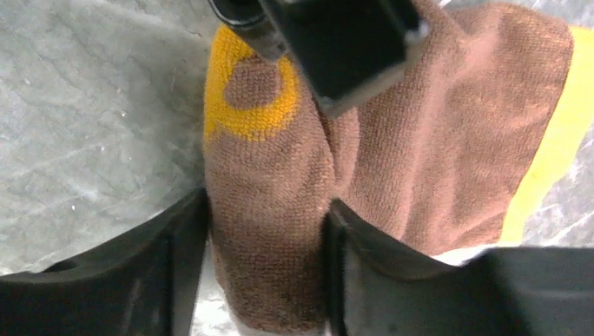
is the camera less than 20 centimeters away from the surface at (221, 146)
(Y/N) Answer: Y.
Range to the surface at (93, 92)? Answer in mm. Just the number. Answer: 122
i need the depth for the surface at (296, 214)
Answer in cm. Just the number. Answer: 12.0
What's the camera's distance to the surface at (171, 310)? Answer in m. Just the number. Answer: 0.091
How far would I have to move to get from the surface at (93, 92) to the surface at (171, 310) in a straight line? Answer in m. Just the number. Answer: 0.077
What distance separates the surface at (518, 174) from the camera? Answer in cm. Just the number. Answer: 17.9
